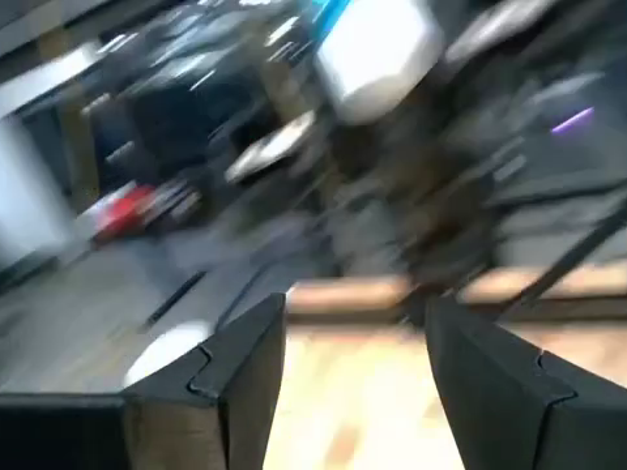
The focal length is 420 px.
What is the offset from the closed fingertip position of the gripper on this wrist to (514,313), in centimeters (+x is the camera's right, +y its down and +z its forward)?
(34.6, 12.1, 63.6)

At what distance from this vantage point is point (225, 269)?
3.60m

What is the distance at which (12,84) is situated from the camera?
3.67 meters

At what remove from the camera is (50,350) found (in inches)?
124.14

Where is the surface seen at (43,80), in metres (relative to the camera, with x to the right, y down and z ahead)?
(-2.368, -1.358, 3.705)

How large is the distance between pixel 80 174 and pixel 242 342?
460.5cm

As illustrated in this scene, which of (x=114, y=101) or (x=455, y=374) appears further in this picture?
(x=114, y=101)

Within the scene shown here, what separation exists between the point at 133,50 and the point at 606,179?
12.333 ft

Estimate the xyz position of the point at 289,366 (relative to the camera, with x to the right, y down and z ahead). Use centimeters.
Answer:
(-4.8, 26.0, 83.4)

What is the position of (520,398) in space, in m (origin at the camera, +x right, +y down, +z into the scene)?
(0.032, 0.025, 0.065)

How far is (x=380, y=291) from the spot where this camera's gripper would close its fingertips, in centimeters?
86.3

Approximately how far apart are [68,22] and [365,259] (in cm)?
319.7

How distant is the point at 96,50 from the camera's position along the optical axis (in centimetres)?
366.4

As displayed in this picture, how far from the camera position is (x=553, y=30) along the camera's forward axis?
0.18 metres

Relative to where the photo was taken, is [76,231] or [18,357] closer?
[18,357]

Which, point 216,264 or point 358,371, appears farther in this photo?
point 216,264

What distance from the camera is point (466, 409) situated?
3.25 inches

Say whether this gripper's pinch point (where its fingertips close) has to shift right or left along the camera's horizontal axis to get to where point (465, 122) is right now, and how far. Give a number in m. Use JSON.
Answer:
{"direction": "right", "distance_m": 0.065}

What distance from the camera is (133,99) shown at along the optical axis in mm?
3724

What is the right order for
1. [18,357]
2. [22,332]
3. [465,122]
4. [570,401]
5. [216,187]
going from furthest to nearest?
[22,332]
[18,357]
[216,187]
[465,122]
[570,401]

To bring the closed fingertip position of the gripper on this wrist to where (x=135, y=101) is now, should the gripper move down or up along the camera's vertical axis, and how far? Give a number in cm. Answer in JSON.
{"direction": "up", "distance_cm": 119.9}

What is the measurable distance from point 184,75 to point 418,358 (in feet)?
11.71

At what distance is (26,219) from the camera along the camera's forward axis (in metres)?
4.05

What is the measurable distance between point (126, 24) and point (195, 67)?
67.5 centimetres

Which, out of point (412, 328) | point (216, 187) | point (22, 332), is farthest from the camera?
point (22, 332)

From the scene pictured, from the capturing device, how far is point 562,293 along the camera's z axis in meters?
0.75

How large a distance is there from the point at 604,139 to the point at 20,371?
3649 millimetres
